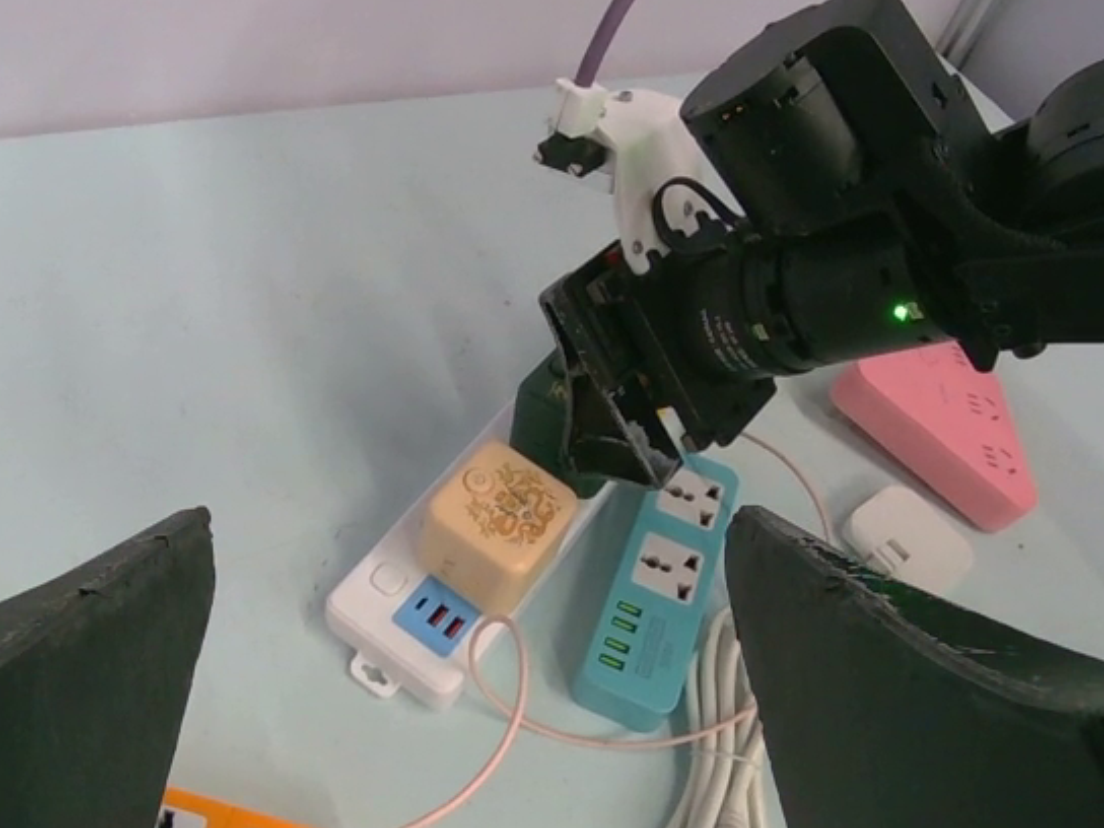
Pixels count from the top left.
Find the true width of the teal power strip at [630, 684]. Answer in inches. My estimate is 1.9 in.
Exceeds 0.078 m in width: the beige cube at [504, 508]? no
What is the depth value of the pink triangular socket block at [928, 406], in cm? About 54.1 cm from the camera.
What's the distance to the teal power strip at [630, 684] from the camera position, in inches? The camera is 16.7 in from the teal power strip at [630, 684].
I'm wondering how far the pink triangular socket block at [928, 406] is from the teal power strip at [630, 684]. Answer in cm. Close to 27.4 cm.
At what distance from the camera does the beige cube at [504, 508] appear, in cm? About 40.4 cm from the camera.
